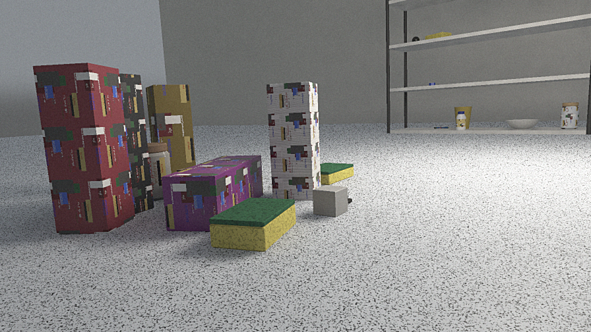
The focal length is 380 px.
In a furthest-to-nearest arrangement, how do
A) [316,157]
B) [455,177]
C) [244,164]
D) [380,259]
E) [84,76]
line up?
[455,177], [316,157], [244,164], [84,76], [380,259]

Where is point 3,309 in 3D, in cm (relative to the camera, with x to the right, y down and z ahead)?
(-24.0, 11.8, 31.2)

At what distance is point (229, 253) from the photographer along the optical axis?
41.4cm

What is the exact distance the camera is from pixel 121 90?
571mm

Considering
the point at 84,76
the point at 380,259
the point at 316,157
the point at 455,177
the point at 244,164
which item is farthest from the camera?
the point at 455,177

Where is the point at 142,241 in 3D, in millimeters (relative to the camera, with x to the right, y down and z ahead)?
(-188, 93, 467)

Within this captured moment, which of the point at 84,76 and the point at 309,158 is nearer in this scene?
the point at 84,76

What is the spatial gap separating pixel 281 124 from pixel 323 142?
1091 millimetres

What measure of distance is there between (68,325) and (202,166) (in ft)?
1.011

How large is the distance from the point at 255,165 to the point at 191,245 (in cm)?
23.4

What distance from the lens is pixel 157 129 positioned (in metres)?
0.744

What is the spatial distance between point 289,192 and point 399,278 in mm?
327

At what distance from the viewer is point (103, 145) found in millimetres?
501

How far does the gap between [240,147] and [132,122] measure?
3.438ft

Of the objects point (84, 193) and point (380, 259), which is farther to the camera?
point (84, 193)

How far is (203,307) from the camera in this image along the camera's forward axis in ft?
0.984

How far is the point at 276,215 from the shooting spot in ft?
1.447

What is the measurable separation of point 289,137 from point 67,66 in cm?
32.3

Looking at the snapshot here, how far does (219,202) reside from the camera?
491 millimetres

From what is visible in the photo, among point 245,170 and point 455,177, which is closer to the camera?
point 245,170

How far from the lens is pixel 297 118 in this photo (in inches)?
24.36

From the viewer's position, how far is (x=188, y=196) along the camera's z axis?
0.490m

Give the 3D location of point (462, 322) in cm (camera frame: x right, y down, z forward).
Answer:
(11.6, 10.9, 26.4)
